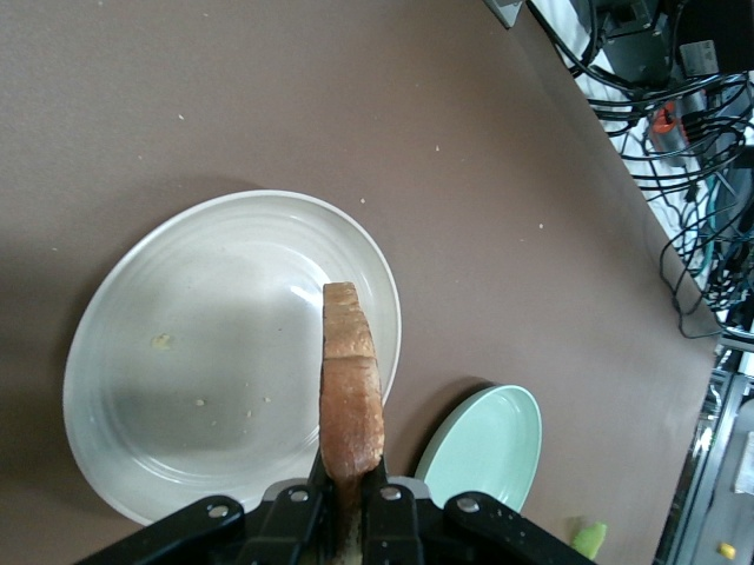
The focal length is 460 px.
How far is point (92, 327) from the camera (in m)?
0.203
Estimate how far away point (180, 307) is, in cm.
24.3
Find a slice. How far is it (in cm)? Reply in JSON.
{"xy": [350, 387], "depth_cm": 12.9}
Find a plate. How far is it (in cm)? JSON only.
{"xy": [141, 387], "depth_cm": 23.8}
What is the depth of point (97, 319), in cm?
20.4
